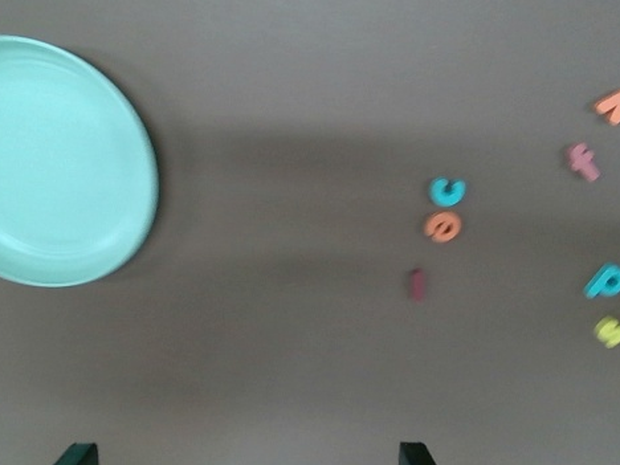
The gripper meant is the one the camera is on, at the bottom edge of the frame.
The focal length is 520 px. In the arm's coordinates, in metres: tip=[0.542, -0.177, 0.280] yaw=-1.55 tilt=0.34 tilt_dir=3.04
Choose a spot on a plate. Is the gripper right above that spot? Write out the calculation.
Plate: at (29, 164)
Going straight down, the gripper lands at: (283, 191)
Gap right in the image ≈ -0.207 m
Gap up in the image ≈ 0.027 m
Image right, in the arm's axes = (cos(yaw), sin(yaw)) = (cos(-1.55), sin(-1.55)) = (0.021, -1.000)
Image up, in the arm's axes = (-sin(yaw), cos(yaw)) = (1.000, 0.021)
Move = gap right × image right + gap up × image up = -0.207 × (0.021, -1.000) + 0.027 × (1.000, 0.021) = (0.023, 0.208) m
Goal = tip + move = (0.542, -0.177) + (0.023, 0.208) = (0.565, 0.031) m
Length of the move = √(0.023² + 0.208²) = 0.209 m
Lined up (within 0.02 m)? 0.209 ≥ 0.02, so no
